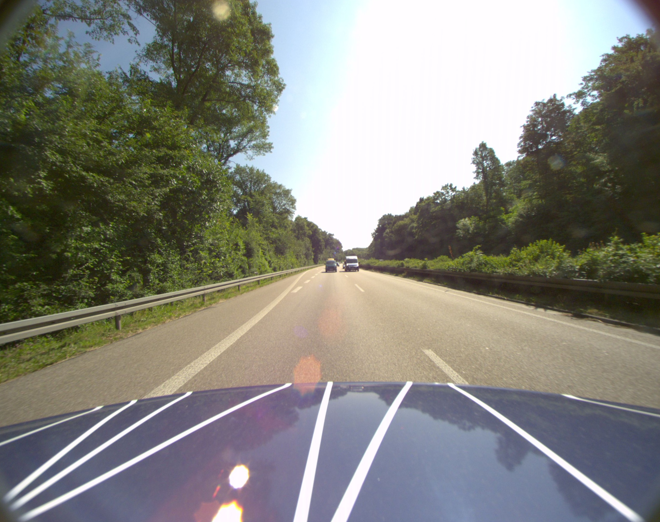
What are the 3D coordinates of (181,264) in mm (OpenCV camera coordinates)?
(-7169, 169, 11393)

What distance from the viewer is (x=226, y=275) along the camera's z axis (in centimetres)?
1599

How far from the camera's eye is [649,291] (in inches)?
193

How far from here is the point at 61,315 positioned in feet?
19.6

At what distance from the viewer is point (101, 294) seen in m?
7.97

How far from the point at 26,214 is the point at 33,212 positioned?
128mm

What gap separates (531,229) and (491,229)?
11.7m

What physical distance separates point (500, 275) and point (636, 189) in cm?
1859

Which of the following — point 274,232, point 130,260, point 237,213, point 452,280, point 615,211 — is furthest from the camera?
point 237,213

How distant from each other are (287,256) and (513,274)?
116ft

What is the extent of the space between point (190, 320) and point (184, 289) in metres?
4.44

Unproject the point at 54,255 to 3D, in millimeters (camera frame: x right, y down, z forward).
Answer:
(-6768, -127, 5803)

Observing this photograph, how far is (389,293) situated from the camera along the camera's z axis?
11.9 metres

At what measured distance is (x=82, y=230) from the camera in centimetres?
706

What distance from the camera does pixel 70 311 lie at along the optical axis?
655 cm

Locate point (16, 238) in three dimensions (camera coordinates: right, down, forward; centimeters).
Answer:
(-748, -53, 563)

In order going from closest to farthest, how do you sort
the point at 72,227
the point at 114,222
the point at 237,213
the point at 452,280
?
1. the point at 72,227
2. the point at 114,222
3. the point at 452,280
4. the point at 237,213

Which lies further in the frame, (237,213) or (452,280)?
(237,213)

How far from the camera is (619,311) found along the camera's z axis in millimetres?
5708

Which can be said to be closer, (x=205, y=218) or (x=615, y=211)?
(x=205, y=218)

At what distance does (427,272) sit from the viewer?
1656 cm

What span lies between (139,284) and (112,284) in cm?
80
